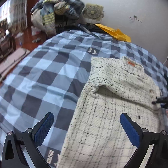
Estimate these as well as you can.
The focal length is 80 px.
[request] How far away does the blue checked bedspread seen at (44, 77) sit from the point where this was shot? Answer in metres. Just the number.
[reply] 0.337
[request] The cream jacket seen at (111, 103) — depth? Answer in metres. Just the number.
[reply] 0.301
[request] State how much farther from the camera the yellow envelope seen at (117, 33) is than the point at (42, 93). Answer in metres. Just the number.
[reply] 0.363
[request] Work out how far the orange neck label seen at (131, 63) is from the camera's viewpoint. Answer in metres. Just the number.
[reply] 0.496
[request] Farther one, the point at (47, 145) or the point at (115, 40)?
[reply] point at (115, 40)
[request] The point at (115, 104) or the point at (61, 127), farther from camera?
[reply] point at (115, 104)
